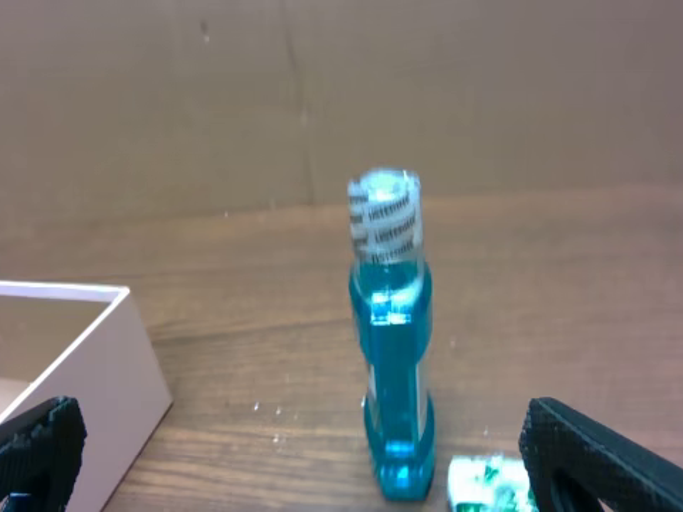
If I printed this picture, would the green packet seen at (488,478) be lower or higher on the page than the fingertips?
lower

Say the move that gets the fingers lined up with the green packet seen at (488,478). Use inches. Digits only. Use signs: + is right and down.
+3.8, +4.9

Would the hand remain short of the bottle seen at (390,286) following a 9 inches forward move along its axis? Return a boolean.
false

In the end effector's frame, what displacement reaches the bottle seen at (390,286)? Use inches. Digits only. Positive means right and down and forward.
+1.5, +0.9, +4.0

